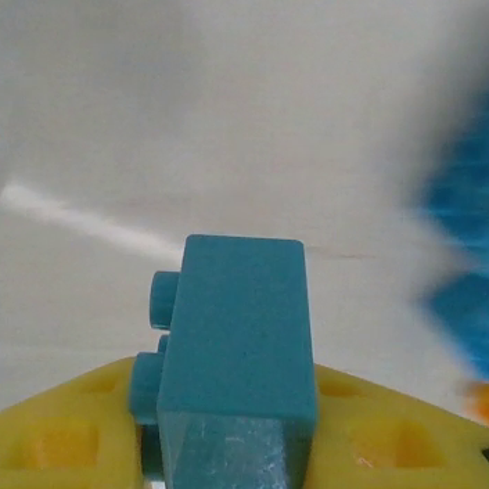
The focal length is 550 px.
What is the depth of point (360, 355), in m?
0.198
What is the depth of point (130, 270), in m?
0.156
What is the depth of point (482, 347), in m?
0.175
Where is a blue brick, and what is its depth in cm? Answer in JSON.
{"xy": [233, 419], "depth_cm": 7.0}
